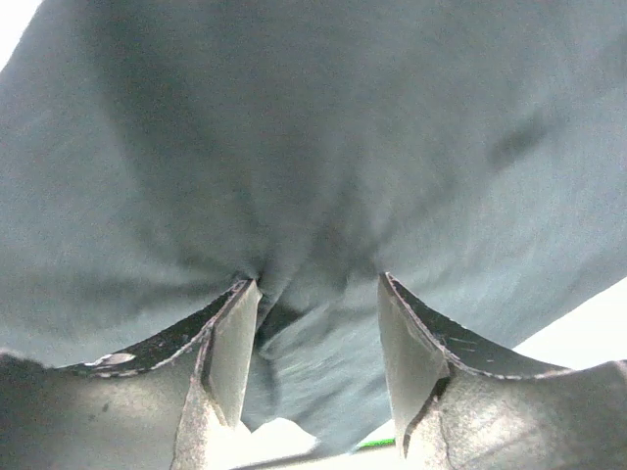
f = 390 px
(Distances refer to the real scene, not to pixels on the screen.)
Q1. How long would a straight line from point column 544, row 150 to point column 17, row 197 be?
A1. Straight line: 177 mm.

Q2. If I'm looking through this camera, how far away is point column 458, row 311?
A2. Maybe 181 mm.

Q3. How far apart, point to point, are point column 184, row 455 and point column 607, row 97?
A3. ~162 mm

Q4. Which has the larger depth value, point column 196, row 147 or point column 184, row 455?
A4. I'd go with point column 196, row 147.

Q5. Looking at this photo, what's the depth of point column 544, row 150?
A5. Roughly 140 mm.

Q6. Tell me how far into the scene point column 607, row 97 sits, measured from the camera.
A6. I'd estimate 128 mm.

